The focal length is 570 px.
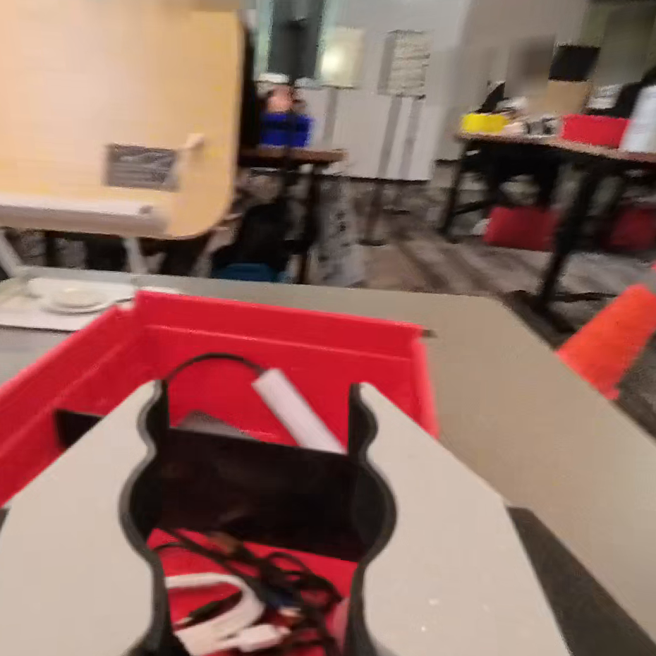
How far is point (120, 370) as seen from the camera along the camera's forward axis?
38.5cm

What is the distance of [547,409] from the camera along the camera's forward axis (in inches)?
21.91

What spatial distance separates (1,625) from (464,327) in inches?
28.08

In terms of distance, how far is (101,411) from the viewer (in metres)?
0.36

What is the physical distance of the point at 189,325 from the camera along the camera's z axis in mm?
424

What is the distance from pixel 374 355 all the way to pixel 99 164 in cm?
33.8

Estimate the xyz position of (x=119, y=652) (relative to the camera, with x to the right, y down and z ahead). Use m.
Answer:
(-0.025, 0.039, 0.060)

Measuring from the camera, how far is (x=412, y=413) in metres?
0.36

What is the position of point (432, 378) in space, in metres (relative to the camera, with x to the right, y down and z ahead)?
(0.102, 0.056, 0.588)

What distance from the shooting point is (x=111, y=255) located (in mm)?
2504

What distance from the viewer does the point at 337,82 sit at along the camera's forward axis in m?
3.94

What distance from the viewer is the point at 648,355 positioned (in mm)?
2721

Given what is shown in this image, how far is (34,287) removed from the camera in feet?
2.24

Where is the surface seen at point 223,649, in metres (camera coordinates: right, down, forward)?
(-0.047, 0.144, 0.228)
